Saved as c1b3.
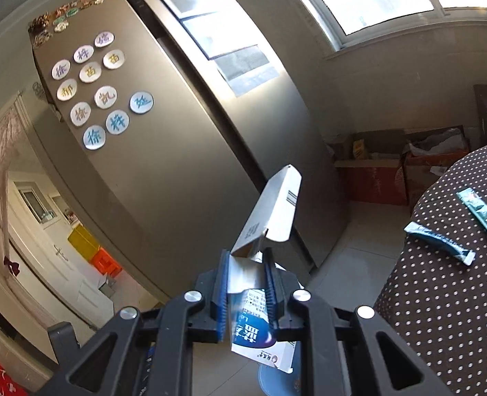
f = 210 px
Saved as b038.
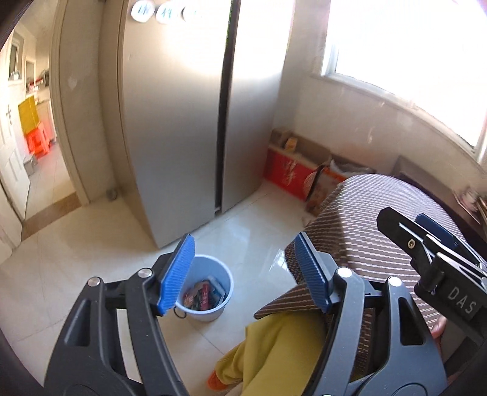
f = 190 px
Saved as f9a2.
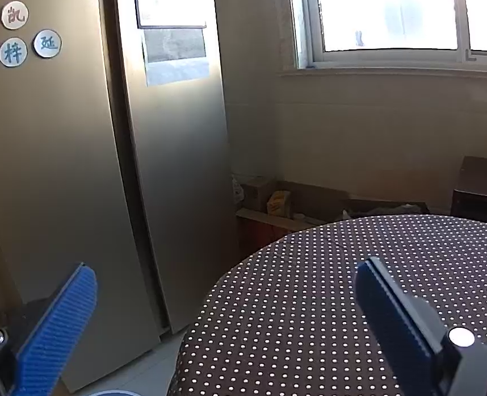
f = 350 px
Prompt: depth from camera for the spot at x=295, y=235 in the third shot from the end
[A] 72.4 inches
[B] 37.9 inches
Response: [B]

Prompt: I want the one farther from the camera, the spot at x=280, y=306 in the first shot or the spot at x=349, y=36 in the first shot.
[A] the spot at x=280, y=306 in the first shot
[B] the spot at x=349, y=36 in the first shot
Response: [B]

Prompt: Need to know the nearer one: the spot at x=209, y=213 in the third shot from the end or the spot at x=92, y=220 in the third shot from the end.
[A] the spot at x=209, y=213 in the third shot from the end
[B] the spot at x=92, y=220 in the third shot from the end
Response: [A]

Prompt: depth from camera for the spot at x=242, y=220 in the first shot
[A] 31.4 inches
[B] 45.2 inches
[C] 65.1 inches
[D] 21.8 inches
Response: [A]

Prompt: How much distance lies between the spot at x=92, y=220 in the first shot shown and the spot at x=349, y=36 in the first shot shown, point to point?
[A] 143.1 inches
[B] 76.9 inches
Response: [B]

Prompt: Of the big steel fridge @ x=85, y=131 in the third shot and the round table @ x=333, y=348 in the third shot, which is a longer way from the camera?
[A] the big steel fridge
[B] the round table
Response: [A]

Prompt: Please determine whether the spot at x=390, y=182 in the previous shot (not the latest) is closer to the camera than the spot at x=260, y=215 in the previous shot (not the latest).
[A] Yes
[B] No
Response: [A]

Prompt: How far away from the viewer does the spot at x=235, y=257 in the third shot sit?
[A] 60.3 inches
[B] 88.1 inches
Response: [A]

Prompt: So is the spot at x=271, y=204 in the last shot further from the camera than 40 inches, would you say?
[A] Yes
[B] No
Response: [A]

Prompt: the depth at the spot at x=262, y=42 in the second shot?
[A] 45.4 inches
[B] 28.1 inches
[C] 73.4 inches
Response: [B]

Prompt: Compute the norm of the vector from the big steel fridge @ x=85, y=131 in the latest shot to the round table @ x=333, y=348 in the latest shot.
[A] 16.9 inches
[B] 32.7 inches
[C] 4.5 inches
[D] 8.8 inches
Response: [B]

